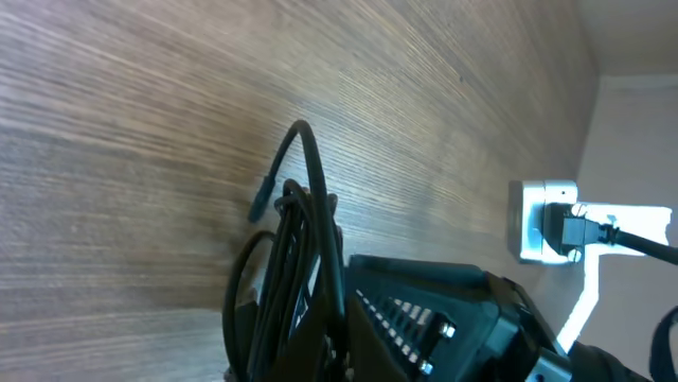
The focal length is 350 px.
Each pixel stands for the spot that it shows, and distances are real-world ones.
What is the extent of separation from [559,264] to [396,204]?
0.162m

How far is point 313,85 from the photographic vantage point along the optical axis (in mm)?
224

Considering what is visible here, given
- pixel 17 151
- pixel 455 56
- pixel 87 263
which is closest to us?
pixel 17 151

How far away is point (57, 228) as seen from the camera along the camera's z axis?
0.146m

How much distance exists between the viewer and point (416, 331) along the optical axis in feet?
0.544

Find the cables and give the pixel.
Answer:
(302, 228)

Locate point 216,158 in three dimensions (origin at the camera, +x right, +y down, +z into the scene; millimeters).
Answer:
(-68, -18, 189)

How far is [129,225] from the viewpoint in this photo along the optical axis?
165 millimetres

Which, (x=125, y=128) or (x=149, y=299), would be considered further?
(x=149, y=299)

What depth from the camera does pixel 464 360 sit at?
0.149m

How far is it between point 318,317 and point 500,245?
1.590ft

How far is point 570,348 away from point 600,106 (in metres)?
0.768

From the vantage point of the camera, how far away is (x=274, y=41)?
20.1 centimetres

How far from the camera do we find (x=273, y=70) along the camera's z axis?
0.203m

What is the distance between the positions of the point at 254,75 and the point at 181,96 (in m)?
0.043

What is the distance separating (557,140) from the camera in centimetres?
59.7

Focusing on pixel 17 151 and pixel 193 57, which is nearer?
pixel 17 151

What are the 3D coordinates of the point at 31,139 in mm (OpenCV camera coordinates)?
(-123, -21, 135)
